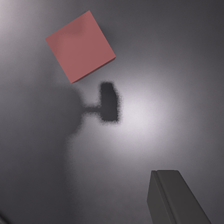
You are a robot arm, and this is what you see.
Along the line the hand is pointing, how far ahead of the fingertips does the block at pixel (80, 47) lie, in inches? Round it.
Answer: About 5 inches.
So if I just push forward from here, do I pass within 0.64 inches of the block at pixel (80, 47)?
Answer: No.
